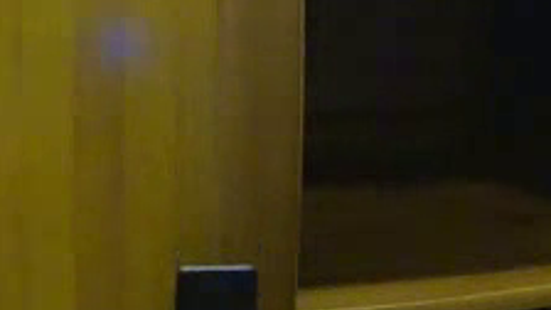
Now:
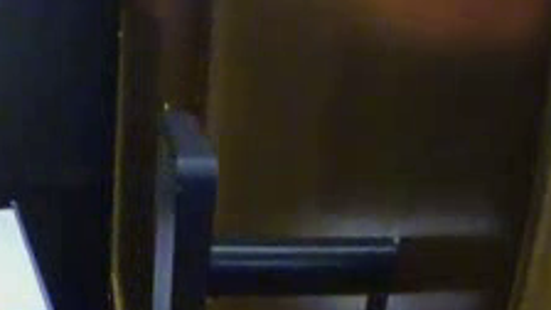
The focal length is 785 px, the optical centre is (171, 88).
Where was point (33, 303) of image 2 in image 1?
out of view
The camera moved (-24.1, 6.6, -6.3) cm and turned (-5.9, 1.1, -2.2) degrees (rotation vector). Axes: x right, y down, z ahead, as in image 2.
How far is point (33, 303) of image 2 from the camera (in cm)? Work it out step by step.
In image 1: out of view, so can't triangulate
Depth by eye ~ 34.2 cm
